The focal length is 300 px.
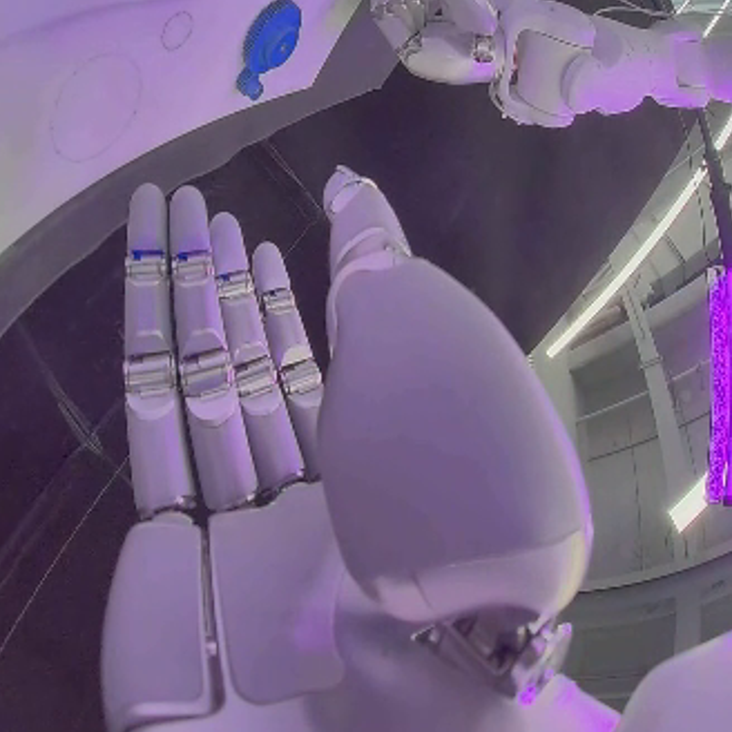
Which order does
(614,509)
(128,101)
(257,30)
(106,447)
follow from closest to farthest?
(128,101) < (257,30) < (106,447) < (614,509)

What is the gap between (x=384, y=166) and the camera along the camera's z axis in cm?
90.0

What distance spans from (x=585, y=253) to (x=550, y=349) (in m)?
1.259

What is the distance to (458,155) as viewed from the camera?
873 mm

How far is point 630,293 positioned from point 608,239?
1.545 m

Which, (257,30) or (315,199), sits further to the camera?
(315,199)

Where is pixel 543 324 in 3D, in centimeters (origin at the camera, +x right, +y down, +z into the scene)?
(78.4, -12.2, 119.6)

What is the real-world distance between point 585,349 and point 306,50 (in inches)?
112.38

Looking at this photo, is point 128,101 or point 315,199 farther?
point 315,199

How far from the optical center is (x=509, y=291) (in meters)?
1.117

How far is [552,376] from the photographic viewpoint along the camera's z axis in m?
2.179

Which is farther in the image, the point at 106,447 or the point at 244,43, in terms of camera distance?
the point at 106,447

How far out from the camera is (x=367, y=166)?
0.893m

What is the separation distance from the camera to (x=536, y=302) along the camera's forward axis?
1.140m

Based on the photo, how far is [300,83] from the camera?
0.316 m

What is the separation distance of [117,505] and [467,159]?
1.279 m

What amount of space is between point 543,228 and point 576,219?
15.9 centimetres

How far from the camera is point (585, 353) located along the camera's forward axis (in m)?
2.263

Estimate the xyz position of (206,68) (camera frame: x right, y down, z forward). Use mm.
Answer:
(-126, -177, 163)

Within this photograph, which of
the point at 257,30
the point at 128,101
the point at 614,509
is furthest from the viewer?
the point at 614,509

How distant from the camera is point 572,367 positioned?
231.8cm

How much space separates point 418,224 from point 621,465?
8.678ft

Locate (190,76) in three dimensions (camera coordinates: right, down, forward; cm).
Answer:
(-13.3, -16.6, 15.6)
